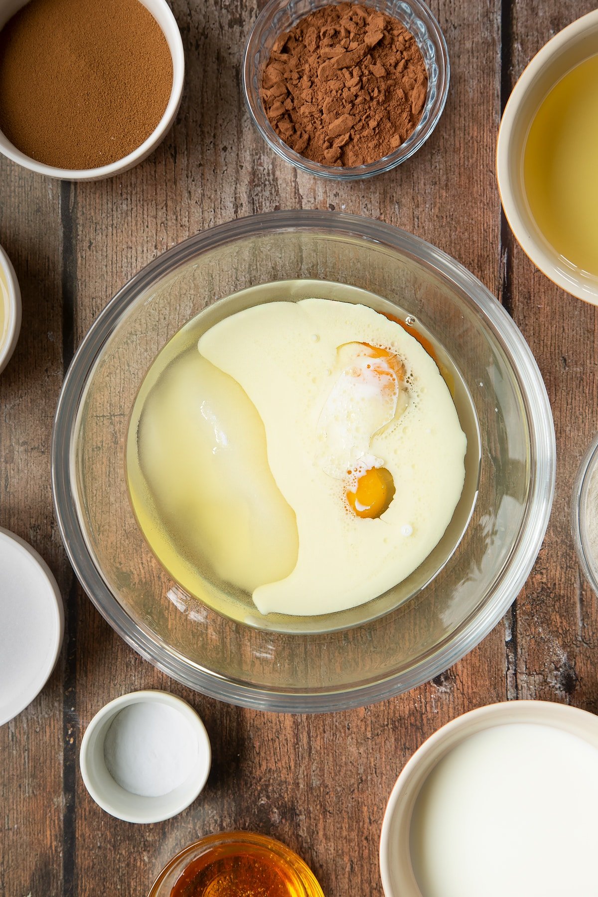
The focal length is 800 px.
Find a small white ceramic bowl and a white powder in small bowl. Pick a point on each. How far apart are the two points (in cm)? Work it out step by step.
Small white ceramic bowl: pixel (124, 797), depth: about 39.4 cm
White powder in small bowl: pixel (150, 749), depth: about 40.0 cm
Difference in the image plane: about 2.4 cm
Depth difference = 40.0 - 39.4 = 0.6 cm
Straight-line distance = sqrt(difference in the image plane^2 + depth difference^2) = sqrt(2.4^2 + 0.6^2) = 2.5 cm
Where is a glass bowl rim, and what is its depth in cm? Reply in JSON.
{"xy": [499, 586], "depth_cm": 38.4}
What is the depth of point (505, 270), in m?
0.394
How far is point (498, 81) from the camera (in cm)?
39.0
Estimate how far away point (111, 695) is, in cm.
40.2
